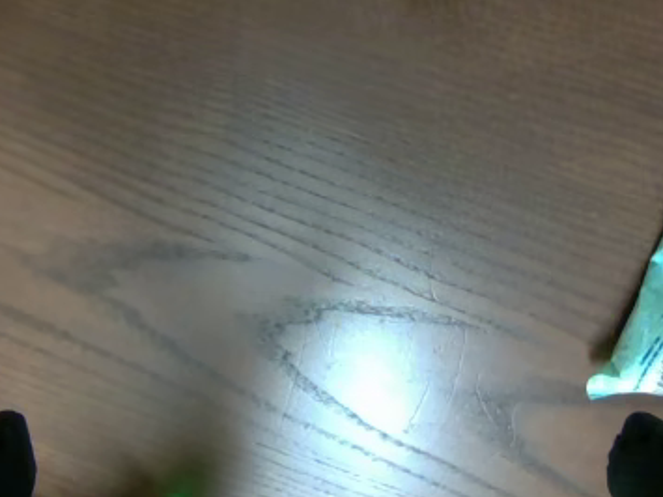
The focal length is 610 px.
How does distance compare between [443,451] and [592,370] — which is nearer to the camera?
[592,370]

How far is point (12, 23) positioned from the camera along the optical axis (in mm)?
265

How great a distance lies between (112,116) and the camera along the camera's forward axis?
10.70 inches

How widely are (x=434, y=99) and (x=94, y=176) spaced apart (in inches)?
6.31

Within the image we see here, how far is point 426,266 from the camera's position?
270 mm

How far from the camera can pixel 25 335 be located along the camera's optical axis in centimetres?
31.9

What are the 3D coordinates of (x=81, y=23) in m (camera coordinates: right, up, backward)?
(-0.110, 0.099, -0.260)

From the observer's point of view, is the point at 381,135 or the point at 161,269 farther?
the point at 161,269

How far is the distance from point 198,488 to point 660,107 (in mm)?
290

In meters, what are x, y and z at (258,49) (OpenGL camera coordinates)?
(-0.031, 0.084, -0.252)

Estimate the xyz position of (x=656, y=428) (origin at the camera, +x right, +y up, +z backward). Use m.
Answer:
(0.045, -0.025, -0.085)

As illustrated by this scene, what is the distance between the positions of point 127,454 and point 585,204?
0.876 feet

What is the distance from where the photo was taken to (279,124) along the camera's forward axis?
0.854ft

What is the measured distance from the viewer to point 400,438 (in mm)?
301

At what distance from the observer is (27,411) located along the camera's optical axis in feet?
1.10

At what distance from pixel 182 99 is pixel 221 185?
0.04 m

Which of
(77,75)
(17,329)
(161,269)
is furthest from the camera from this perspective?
(17,329)

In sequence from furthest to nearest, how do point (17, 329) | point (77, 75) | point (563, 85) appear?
1. point (17, 329)
2. point (77, 75)
3. point (563, 85)

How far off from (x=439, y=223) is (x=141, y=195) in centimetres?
13.8

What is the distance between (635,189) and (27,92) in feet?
0.88

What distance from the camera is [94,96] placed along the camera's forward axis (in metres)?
0.27

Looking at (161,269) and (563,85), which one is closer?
(563,85)

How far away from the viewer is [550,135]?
244 millimetres
